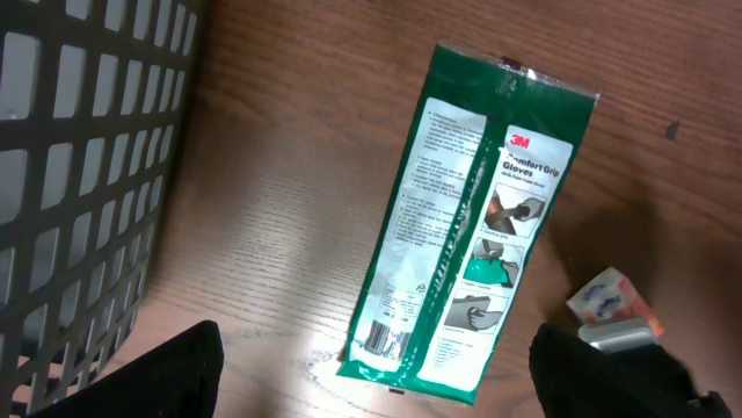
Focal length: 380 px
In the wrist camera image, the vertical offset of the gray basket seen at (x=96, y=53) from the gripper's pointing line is six centimetres up.
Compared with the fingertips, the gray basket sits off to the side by eleven centimetres left.
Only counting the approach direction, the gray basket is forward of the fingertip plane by nine centimetres.
